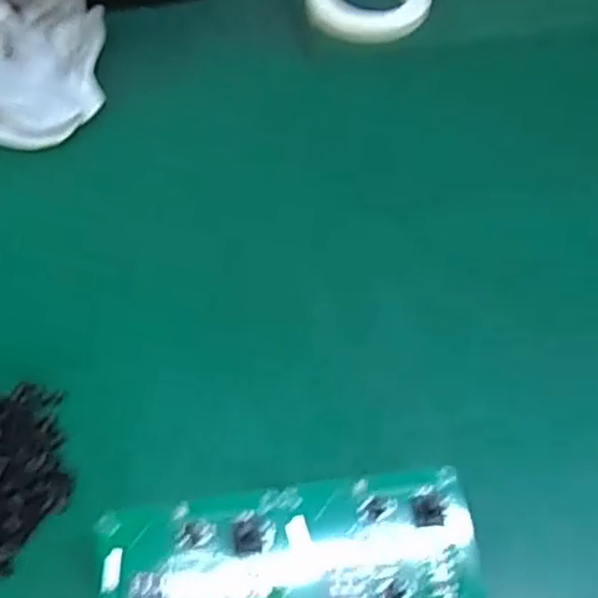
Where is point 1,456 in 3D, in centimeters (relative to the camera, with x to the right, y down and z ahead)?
(-18.0, 9.6, 44.1)

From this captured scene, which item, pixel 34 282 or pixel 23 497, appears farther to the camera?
pixel 34 282

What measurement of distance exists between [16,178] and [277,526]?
1.402 feet

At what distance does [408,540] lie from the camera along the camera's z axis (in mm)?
404

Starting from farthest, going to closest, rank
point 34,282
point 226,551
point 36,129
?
point 34,282
point 36,129
point 226,551

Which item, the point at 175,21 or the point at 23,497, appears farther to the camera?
the point at 175,21

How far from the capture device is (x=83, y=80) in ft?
2.122

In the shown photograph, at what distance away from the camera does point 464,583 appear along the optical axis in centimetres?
39.9

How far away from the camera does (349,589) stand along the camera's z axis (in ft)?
1.289

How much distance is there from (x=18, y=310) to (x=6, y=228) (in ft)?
0.246

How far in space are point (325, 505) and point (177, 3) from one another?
1.798ft

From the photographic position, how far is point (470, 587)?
0.399 m

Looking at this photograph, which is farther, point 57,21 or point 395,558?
point 57,21

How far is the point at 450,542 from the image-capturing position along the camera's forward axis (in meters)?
0.406

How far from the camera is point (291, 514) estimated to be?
1.340ft

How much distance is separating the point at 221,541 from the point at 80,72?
1.463ft

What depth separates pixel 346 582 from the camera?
394 mm

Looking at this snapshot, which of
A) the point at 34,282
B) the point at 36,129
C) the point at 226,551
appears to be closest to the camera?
the point at 226,551

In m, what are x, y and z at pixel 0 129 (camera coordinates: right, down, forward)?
(-0.249, -0.141, 0.603)

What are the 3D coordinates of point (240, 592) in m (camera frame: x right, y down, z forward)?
(-0.031, 0.153, 0.387)

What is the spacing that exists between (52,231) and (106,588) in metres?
0.381

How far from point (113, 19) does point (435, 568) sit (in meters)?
0.587

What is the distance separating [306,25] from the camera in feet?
2.430
